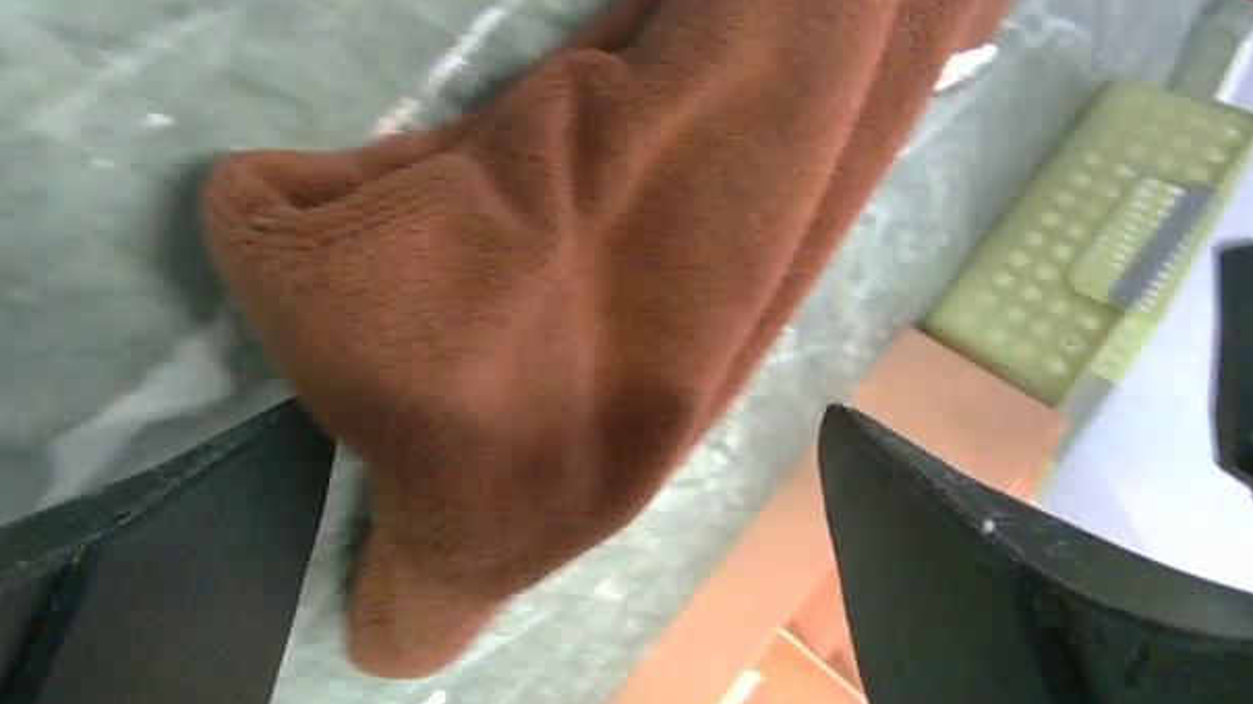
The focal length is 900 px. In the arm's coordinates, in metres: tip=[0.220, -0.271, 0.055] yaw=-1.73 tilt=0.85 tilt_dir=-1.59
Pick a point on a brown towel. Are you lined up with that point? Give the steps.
Brown towel: pixel (522, 276)
Going straight down, the gripper lands at: (554, 409)
Offset right in the picture ≈ 0.000 m
Offset up in the picture ≈ 0.026 m
Picture right, in the arm's axes = (cos(yaw), sin(yaw)) = (cos(-1.73), sin(-1.73)) = (-0.159, -0.987)
Picture up, in the arm's axes = (-sin(yaw), cos(yaw)) = (0.987, -0.159)
Move = offset right · picture right + offset up · picture up = 0.000 · (-0.159, -0.987) + 0.026 · (0.987, -0.159) = (0.026, -0.004) m
Target = tip + move = (0.220, -0.271) + (0.026, -0.004) = (0.246, -0.275) m
Length of the move = √(0.026² + (-0.004)²) = 0.026 m
Lined up (within 0.02 m)? 0.026 ≥ 0.02, so no
